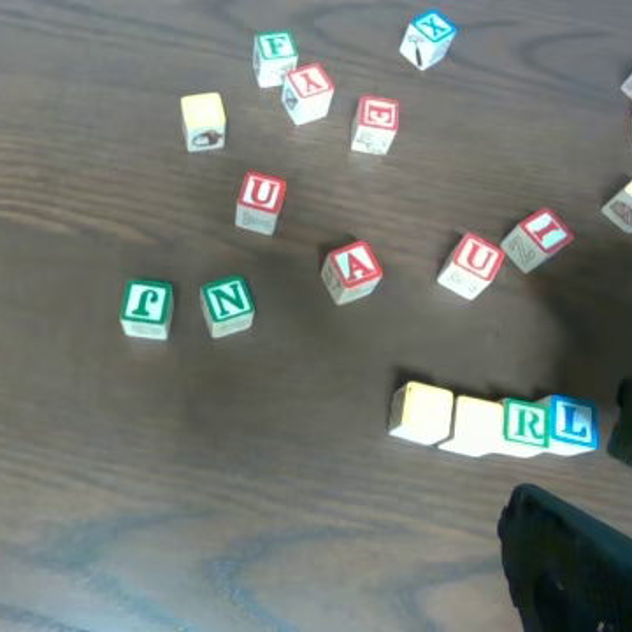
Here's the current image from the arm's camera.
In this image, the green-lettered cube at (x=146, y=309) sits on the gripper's left.
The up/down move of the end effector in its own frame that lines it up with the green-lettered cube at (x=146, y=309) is 8.8 centimeters down.
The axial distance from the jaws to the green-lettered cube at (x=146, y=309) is 26.5 centimeters.
